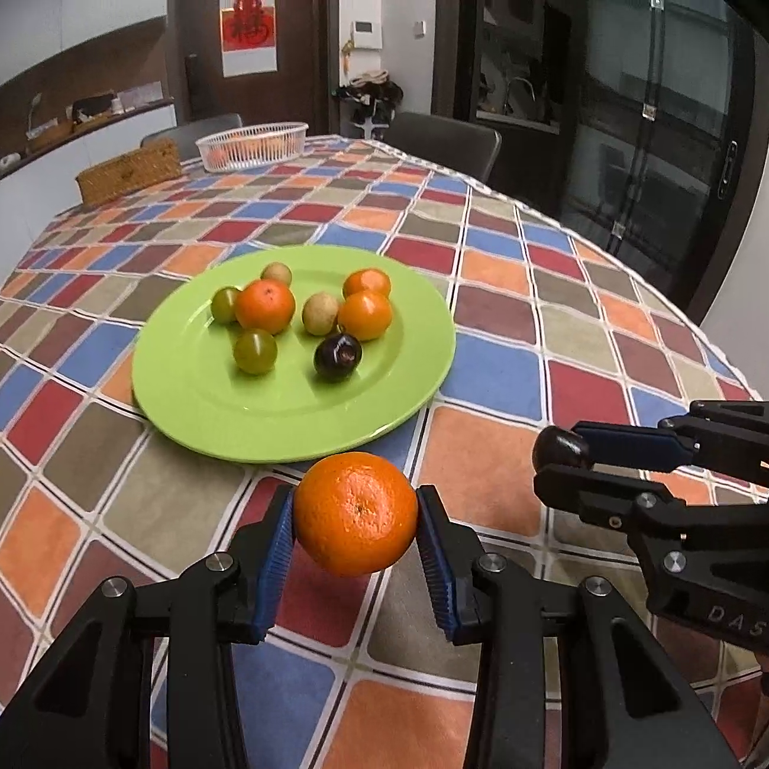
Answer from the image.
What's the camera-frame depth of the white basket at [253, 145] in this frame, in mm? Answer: ~619 millimeters
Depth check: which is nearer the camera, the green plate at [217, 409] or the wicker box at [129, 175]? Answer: the green plate
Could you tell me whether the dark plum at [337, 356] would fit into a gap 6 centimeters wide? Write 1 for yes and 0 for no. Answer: 1
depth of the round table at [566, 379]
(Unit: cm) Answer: ~23.2 centimeters
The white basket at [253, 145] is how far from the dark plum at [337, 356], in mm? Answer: ~700 millimeters
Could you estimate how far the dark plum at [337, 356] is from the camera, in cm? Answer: ~20.6 centimeters
